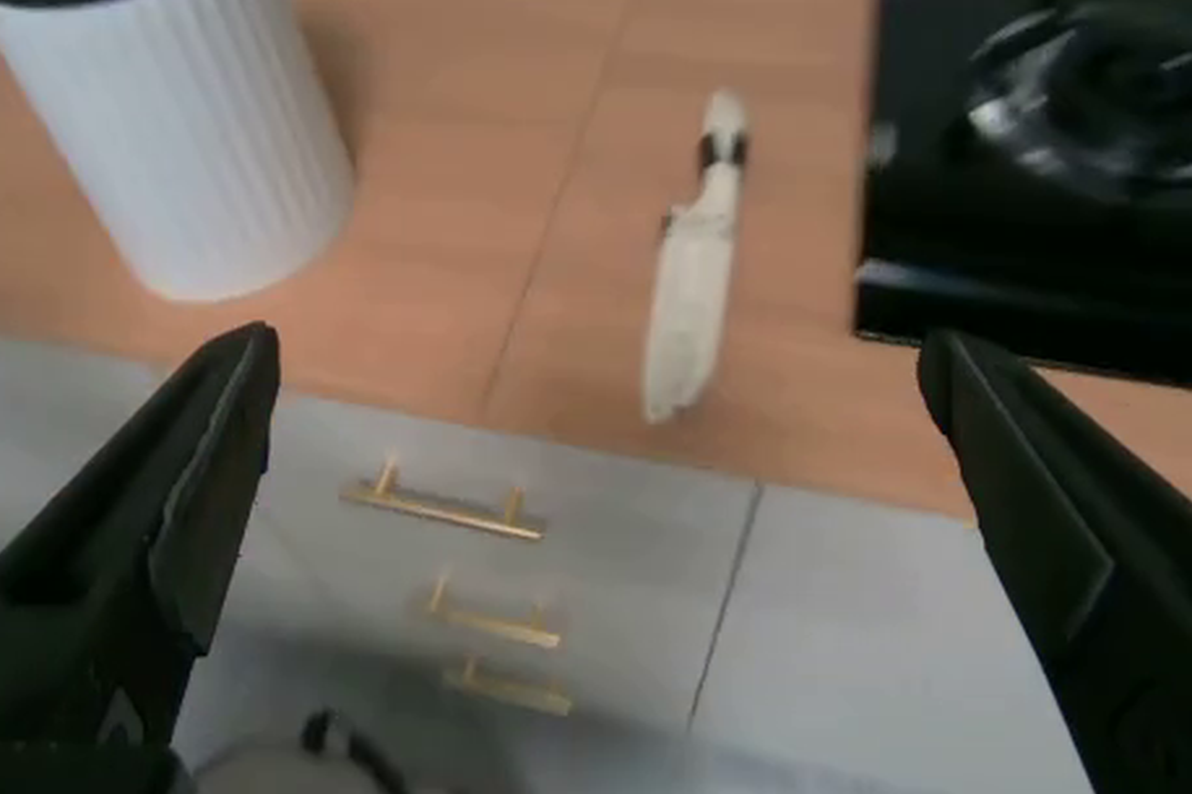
In this image, is the knife narrower than 90 mm? Yes or no?
Yes.

Compute the depth of the holder in camera coordinates. In millimetres, please.
Around 417 mm.

How far apart, point to point, are the stove and the knife in millimetres?
Around 289 mm.

